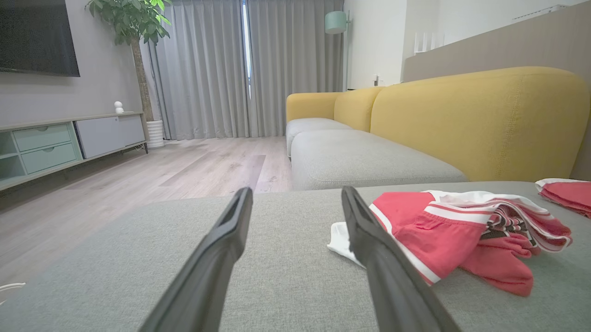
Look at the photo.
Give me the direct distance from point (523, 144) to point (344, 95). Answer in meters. About 1.95 meters.
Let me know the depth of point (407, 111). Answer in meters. Close to 1.19 meters.
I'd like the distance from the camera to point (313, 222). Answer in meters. Roughly 0.36 meters from the viewpoint.
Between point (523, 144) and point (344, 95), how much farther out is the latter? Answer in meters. Close to 1.79 meters.
